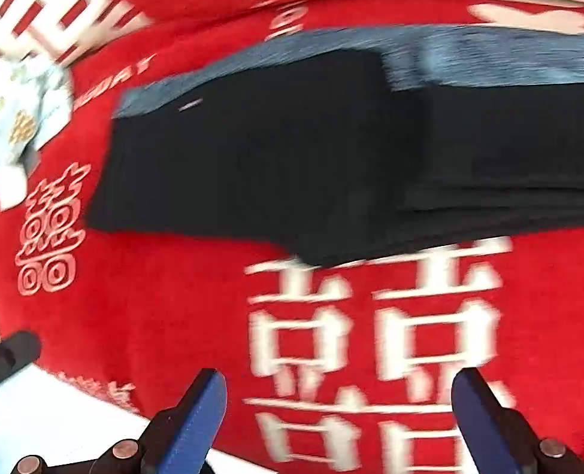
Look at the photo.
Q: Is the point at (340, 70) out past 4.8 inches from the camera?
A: yes
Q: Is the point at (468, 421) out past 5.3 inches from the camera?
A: no
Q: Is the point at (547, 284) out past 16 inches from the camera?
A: no
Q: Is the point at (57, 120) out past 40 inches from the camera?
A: no
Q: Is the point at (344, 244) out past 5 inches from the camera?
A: yes
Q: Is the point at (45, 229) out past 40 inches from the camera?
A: no
